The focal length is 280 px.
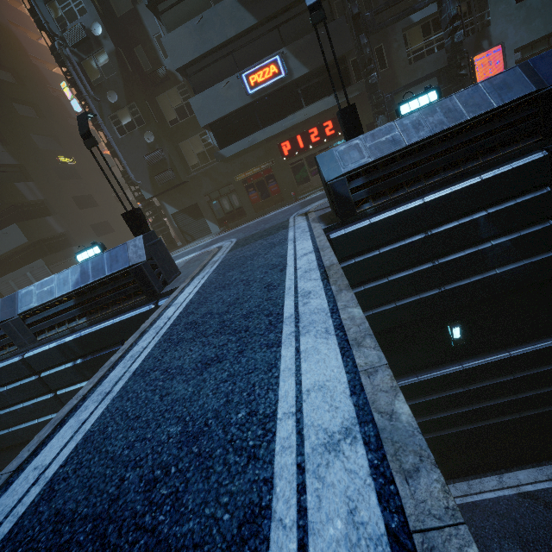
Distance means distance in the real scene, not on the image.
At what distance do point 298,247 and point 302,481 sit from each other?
6.12 meters

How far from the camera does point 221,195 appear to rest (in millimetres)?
20391

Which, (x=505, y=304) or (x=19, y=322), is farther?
(x=19, y=322)

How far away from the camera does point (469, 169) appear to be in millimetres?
7672

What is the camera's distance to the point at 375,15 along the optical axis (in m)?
16.0

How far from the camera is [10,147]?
22531 millimetres

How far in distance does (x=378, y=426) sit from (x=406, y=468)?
1.12 feet

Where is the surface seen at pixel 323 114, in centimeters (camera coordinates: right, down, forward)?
(282, -969, 1653)

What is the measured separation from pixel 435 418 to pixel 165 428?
35.5 feet

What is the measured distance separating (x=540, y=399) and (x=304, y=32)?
63.2ft

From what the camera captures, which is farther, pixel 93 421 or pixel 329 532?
pixel 93 421

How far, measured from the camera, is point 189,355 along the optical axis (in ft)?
14.5

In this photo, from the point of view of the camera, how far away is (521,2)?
1546 centimetres

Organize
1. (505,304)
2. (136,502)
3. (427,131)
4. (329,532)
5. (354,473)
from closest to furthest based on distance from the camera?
1. (329,532)
2. (354,473)
3. (136,502)
4. (427,131)
5. (505,304)

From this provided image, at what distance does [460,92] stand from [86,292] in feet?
43.2

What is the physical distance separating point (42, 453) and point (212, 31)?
1832 centimetres

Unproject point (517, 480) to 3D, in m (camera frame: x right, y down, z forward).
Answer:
(9.46, 8.04, 10.84)

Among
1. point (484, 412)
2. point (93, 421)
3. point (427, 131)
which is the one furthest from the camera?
point (484, 412)

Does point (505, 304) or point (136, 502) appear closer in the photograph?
point (136, 502)

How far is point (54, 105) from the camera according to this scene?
28812 millimetres

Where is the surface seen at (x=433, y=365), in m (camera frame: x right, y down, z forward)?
(5.52, 3.13, 9.69)

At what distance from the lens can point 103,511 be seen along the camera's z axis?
2.41 meters

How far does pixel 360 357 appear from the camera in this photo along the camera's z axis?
110 inches
